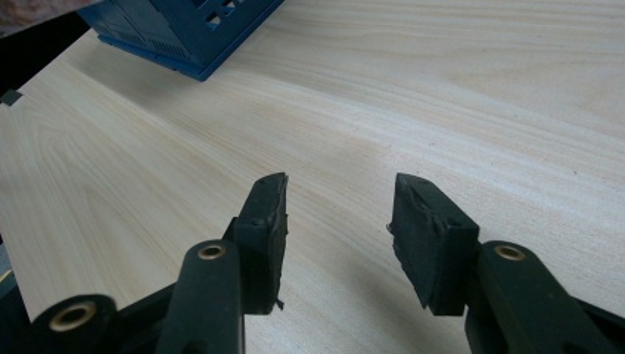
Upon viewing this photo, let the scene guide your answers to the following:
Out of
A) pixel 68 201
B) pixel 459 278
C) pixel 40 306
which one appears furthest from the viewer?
pixel 68 201

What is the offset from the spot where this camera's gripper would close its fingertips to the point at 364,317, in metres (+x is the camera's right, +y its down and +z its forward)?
(0.012, 0.048, 0.011)

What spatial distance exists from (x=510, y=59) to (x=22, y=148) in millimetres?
412

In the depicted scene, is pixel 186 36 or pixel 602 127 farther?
pixel 186 36

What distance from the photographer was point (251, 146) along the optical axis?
19.7 cm

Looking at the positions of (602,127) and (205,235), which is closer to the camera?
(602,127)

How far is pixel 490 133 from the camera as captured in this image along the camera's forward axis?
0.478 ft

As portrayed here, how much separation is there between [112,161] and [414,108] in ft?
0.723

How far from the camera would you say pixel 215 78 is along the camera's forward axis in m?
0.254

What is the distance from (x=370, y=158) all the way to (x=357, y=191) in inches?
0.76

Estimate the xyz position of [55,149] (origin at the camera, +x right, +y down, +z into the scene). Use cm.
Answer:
(-23.0, -2.4, 28.5)

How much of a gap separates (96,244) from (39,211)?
0.084 m

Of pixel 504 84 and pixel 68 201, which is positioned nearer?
pixel 504 84

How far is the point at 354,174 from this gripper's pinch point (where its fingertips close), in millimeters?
50

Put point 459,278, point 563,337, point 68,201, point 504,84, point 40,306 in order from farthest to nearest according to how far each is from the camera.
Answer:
point 68,201, point 40,306, point 504,84, point 459,278, point 563,337

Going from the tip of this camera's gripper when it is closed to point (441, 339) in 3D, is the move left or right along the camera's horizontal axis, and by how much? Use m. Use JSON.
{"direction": "right", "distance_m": 0.036}

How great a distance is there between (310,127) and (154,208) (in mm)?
109

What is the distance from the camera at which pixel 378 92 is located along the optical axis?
18.5cm

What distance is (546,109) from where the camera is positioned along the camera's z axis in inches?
5.61

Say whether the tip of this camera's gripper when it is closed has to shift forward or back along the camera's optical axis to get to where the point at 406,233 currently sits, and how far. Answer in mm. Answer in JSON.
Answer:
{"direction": "back", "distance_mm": 24}

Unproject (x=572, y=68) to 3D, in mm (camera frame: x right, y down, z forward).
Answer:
(122, -51, 149)

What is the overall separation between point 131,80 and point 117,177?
0.411ft

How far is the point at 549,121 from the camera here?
0.455 feet

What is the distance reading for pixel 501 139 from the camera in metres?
0.142

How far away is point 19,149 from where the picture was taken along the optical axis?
31.1cm

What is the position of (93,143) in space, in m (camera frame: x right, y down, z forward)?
(-0.184, -0.028, 0.268)

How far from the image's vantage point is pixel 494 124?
14.7 cm
